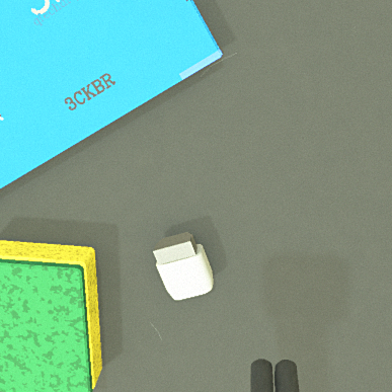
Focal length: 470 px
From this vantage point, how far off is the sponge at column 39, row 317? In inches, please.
10.3 inches.

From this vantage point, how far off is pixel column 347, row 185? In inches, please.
9.5 inches.

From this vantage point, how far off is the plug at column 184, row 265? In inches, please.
9.9 inches.

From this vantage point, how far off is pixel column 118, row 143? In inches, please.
9.7 inches.

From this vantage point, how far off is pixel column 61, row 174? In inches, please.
10.1 inches.

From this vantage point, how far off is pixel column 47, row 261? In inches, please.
10.1 inches.

